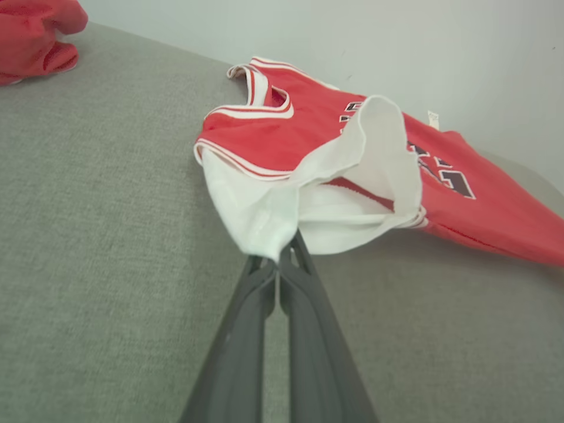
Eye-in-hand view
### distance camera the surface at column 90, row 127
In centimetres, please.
Roughly 20.1 centimetres.

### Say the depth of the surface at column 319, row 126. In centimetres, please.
Roughly 29.2 centimetres.

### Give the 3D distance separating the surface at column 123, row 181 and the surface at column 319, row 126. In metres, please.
Roughly 0.191 metres.

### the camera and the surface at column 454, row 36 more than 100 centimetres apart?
No.

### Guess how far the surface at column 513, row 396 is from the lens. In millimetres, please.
Roughly 188 millimetres.

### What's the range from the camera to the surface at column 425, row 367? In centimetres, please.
Roughly 17.7 centimetres.

